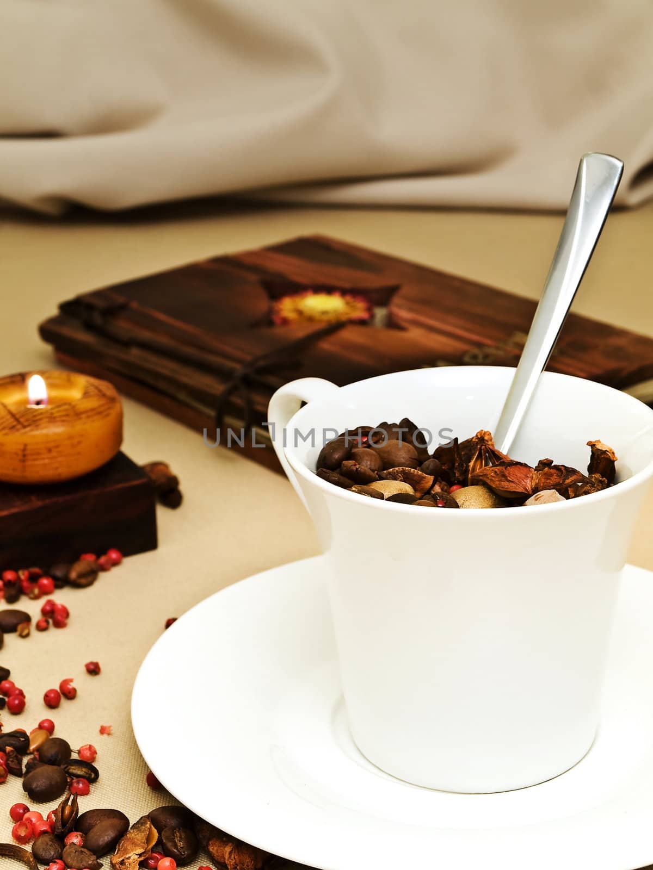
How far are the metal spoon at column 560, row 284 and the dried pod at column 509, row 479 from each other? 2.0 inches
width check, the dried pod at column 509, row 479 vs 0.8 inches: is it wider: no
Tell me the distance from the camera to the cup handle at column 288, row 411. 14.8 inches
